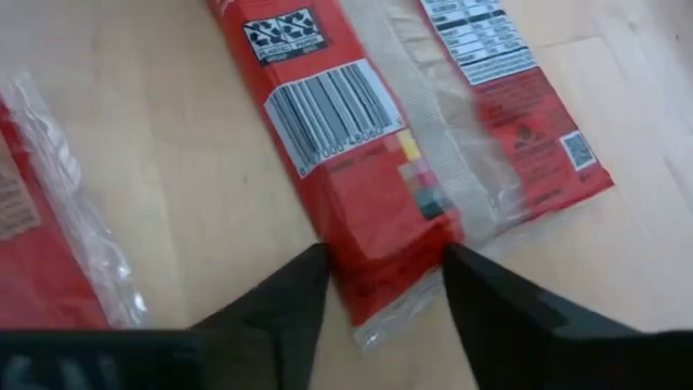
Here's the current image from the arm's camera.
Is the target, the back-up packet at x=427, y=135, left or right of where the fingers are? right
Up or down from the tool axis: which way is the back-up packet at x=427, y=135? up
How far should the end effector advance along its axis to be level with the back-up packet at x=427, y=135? 12 millimeters
